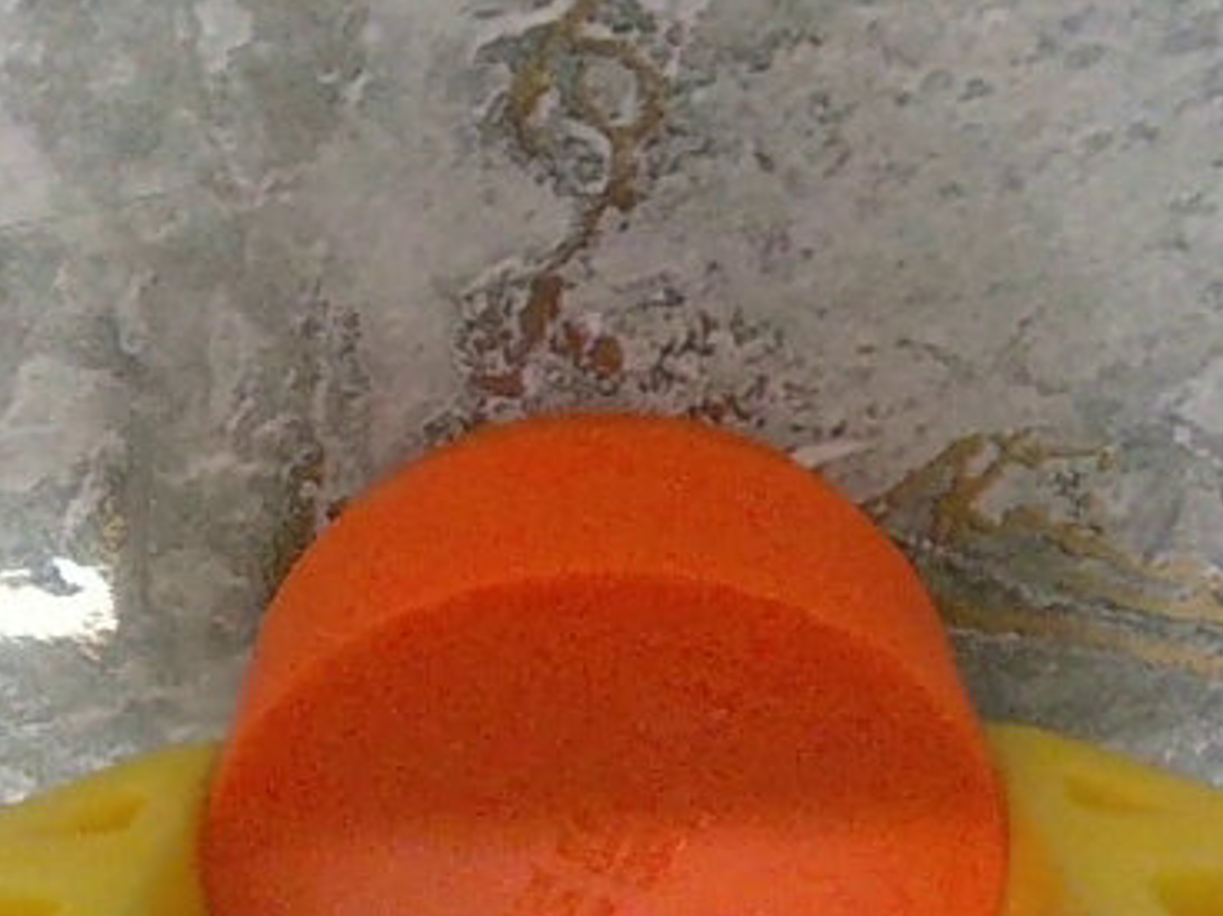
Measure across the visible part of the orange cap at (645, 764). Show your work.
True size ~ 4.5 cm
Endpoints: (221, 764), (988, 764)
Apparent size = 988 - 221 = 767 px
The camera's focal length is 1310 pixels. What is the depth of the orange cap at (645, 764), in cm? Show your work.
Depth = focal length * true size / apparent size = 1310 * 4.5 / 767 = 7.7 cm
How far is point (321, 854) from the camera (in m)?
0.079
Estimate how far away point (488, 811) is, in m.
0.077
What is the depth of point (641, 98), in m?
0.080
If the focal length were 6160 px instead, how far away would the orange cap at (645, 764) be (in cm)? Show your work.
Depth = focal length * true size / apparent size = 6160 * 4.5 / 767 = 36.1 cm
